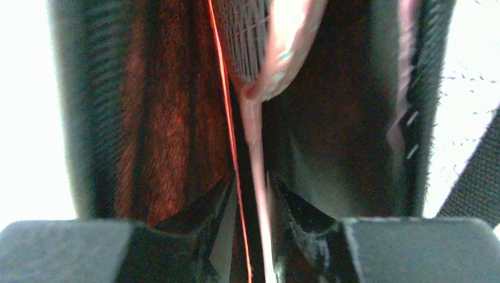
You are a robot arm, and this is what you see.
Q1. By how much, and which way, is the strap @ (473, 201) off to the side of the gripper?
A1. 9.3 cm to the right

